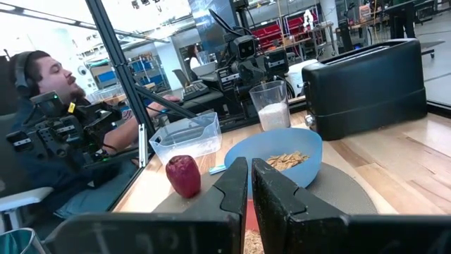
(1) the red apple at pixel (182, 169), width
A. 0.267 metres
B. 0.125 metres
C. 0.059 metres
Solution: C
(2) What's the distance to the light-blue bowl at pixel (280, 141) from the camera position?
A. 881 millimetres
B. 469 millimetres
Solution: B
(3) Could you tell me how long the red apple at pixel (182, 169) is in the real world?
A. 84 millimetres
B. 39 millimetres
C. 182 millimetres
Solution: A
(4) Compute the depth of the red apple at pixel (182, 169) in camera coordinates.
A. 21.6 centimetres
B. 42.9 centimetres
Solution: B
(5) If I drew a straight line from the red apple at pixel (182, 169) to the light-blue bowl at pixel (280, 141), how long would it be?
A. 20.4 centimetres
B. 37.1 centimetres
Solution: A
